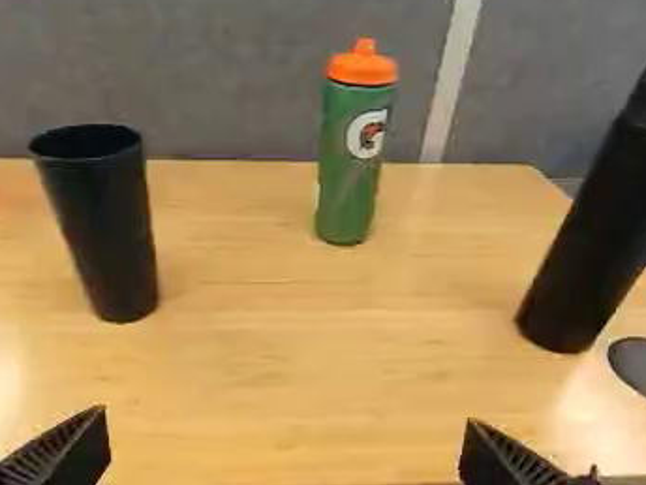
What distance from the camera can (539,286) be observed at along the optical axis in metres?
0.44

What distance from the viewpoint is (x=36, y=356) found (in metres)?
0.37

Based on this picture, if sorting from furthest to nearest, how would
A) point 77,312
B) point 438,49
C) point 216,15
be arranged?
point 438,49 → point 216,15 → point 77,312

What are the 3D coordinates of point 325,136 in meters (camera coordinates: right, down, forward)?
(0.001, -0.116, 0.529)

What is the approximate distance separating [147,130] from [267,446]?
634mm

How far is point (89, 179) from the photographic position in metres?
0.33

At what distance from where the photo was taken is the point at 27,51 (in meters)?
0.70

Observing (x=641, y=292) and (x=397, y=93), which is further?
(x=397, y=93)

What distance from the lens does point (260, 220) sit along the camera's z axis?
0.63m

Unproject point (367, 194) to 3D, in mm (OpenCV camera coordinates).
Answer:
(50, -55, 557)

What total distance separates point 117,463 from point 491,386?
32.1 cm

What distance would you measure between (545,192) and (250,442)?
0.65m

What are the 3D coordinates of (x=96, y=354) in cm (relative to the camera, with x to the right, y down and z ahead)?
(-20.9, 10.1, 38.2)

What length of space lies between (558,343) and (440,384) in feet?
0.43

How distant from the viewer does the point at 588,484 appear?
0.13 metres

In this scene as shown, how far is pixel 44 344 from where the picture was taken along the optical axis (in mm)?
384

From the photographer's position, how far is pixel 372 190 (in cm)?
56.1

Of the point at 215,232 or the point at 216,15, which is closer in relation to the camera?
the point at 215,232

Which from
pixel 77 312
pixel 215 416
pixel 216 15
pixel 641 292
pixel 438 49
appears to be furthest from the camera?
pixel 438 49

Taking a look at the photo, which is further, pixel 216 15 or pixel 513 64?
pixel 513 64

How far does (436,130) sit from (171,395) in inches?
26.68

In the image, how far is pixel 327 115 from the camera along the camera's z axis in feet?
1.70

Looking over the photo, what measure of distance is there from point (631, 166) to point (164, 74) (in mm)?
653
